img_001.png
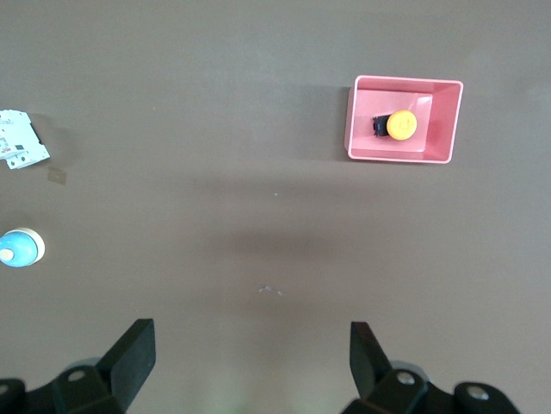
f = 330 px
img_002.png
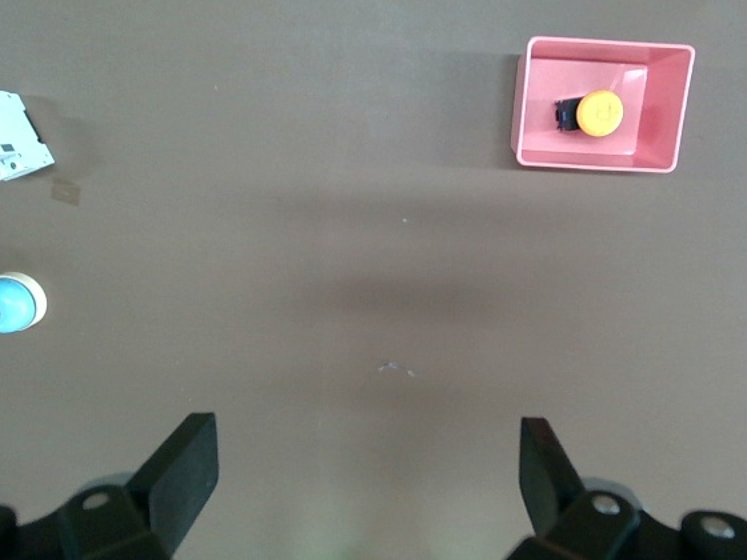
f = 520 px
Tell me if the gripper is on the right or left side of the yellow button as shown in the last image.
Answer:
Left
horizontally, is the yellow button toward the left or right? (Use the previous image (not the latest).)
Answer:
Right
